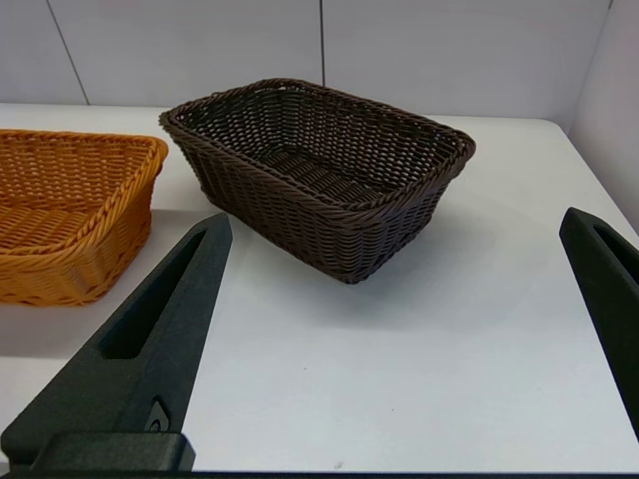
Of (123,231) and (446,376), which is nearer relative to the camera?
(446,376)

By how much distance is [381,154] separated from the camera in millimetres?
479

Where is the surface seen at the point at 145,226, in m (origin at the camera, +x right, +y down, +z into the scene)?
(-0.171, -0.013, 0.440)

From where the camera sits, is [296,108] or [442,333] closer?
[442,333]

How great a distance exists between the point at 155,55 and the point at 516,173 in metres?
0.572

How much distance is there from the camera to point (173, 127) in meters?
0.443

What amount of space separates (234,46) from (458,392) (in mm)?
593

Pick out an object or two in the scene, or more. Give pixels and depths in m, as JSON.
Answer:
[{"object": "orange-tan basket", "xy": [29, 200], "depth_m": 0.490}, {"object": "dark brown basket", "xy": [321, 167], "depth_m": 0.542}]

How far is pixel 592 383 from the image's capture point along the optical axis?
0.296 metres

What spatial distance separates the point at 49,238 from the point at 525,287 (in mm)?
464

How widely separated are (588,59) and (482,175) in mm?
267

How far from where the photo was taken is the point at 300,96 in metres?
0.542

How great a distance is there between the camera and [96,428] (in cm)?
6.7

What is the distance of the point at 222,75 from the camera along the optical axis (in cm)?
70.0

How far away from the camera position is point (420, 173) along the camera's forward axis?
1.478ft

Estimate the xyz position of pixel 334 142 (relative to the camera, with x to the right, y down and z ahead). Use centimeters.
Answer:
(1.9, -11.8, 52.3)

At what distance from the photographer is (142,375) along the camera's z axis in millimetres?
76
